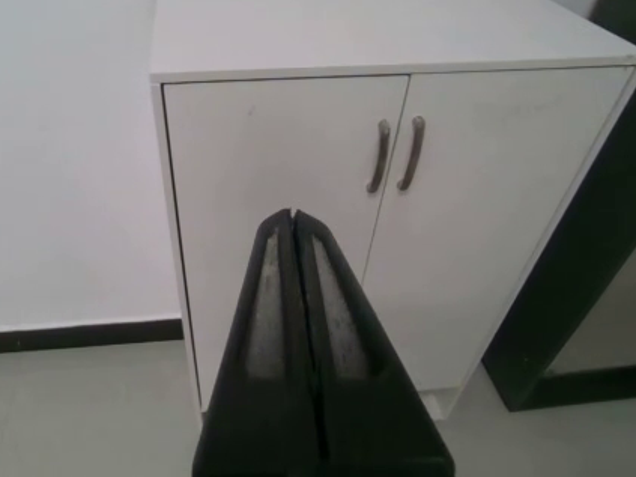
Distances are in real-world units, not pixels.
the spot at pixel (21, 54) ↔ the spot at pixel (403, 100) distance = 0.533 m
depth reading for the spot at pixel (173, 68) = 0.436 m
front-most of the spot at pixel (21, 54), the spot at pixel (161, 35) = the spot at pixel (161, 35)
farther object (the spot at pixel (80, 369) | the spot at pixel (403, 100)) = the spot at pixel (80, 369)
